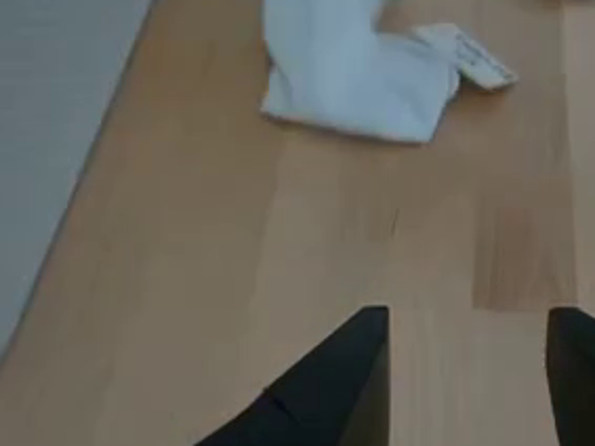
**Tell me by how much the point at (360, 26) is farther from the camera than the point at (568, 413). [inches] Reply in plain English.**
About 8.6 inches further away.

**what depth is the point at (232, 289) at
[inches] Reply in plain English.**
Approximately 10.7 inches.

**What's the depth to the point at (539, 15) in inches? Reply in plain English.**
Its depth is about 13.7 inches.

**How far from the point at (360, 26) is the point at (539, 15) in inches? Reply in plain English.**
Somewhere around 4.3 inches.

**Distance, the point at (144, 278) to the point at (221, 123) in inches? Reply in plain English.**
That's roughly 3.2 inches.

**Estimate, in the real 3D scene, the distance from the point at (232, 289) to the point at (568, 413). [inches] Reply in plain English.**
Looks like 7.5 inches.

